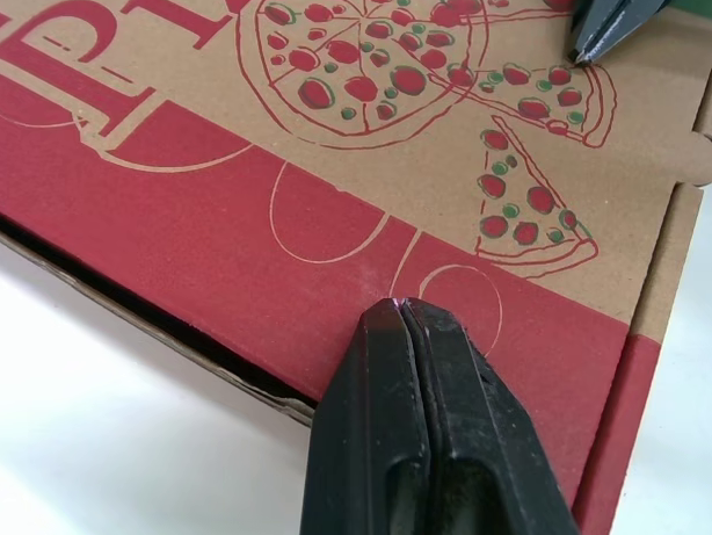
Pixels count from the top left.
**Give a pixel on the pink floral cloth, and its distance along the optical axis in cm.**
Not found.

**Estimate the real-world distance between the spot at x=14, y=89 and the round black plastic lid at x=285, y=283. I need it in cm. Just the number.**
Can't see any round black plastic lid.

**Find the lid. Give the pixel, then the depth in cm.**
x=336, y=241, 11.0 centimetres

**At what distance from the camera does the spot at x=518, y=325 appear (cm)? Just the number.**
10.1

